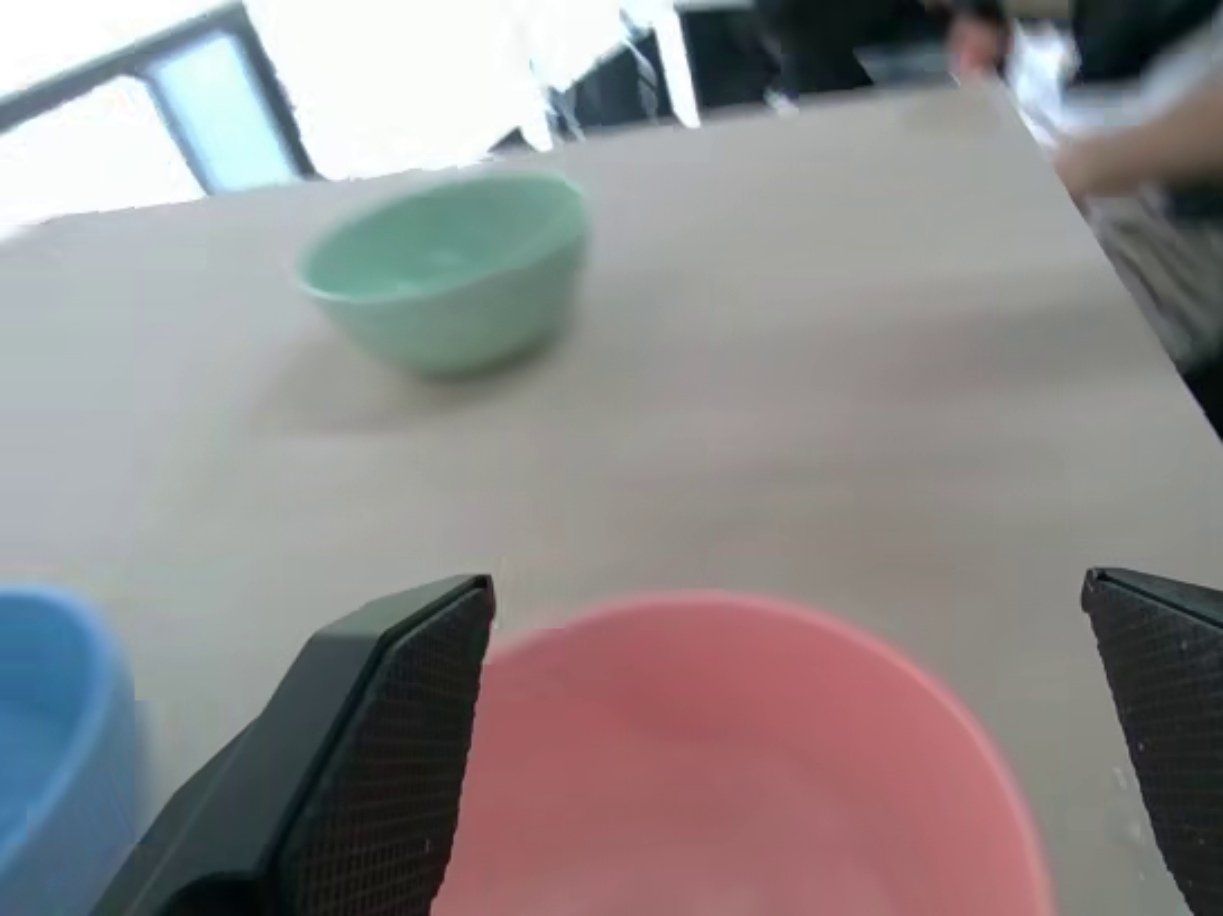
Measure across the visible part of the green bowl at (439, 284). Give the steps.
True size ≈ 11.5 cm
Endpoints: (337, 324), (586, 227)
Size in pixels = √((586 − 337)² + (324 − 227)²) = 267 px
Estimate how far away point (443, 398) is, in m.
0.394
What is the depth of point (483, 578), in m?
0.103
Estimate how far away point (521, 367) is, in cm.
40.2
